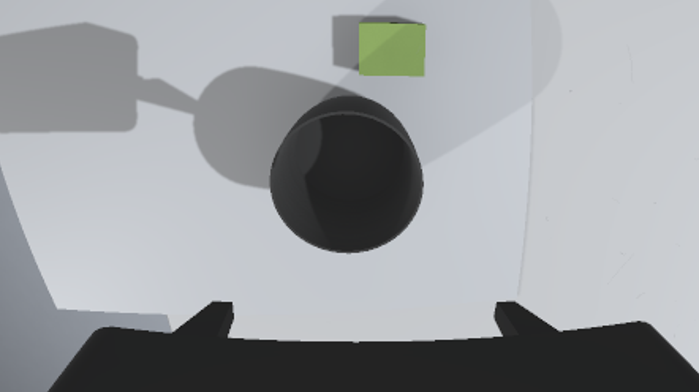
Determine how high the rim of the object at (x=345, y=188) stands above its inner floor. About 5.4 centimeters.
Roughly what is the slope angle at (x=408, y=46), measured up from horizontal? About 0 degrees.
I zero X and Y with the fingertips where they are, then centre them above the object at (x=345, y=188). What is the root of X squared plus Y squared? About 1.0 centimeters.
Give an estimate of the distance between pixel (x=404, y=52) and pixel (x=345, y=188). About 8.9 centimeters.
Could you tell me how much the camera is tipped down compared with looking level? About 66 degrees.
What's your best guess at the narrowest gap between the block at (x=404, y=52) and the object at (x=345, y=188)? About 1.2 centimeters.
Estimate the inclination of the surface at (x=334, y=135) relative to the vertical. About 90 degrees.
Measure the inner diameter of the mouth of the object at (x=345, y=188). About 7.1 centimeters.
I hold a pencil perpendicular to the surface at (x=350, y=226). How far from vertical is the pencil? About 87 degrees.
